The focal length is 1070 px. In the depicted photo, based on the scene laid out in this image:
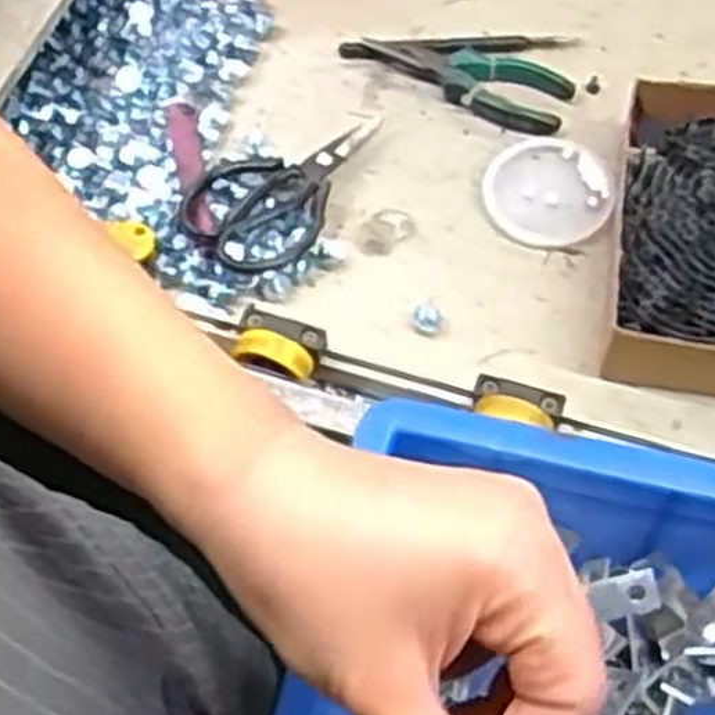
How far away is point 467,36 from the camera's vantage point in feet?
2.681

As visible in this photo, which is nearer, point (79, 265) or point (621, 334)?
point (79, 265)

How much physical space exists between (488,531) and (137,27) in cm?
68.2

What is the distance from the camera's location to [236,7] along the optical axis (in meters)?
0.852

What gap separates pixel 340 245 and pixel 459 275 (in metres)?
0.083

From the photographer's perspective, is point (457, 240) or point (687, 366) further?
point (457, 240)

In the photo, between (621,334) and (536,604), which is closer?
(536,604)

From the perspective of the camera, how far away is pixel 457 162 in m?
0.768

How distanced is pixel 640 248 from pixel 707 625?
320mm

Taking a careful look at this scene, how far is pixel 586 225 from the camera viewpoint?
2.396 feet

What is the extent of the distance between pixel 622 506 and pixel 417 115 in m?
0.449

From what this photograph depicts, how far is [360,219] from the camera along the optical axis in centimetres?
75.0

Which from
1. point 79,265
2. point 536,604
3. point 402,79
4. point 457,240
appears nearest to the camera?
point 536,604

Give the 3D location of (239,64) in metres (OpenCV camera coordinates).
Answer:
(-0.089, -0.220, 0.819)

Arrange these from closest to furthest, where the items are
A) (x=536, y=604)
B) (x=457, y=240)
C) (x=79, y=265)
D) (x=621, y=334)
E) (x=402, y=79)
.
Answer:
(x=536, y=604) < (x=79, y=265) < (x=621, y=334) < (x=457, y=240) < (x=402, y=79)

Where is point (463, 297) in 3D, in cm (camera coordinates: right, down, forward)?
(7.0, -3.9, 71.1)

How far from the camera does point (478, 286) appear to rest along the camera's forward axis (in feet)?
2.360

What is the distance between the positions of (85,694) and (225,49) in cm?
61.3

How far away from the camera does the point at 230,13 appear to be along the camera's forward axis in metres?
0.848

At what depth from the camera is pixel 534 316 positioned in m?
0.709

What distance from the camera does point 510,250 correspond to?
2.401 feet

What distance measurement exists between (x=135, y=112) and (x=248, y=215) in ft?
0.422

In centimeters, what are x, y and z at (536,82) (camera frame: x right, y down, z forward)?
(13.2, -20.2, 79.8)
